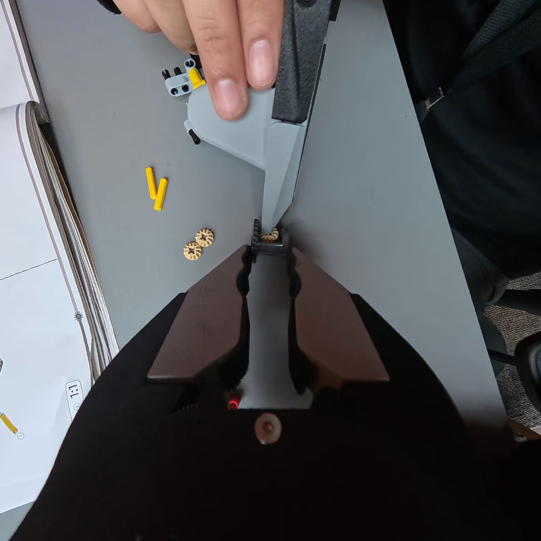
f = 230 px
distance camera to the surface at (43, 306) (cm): 15.6
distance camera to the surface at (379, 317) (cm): 8.3
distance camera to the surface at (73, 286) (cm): 15.3
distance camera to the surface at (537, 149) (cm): 16.7
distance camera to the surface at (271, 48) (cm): 8.9
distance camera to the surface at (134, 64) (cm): 17.4
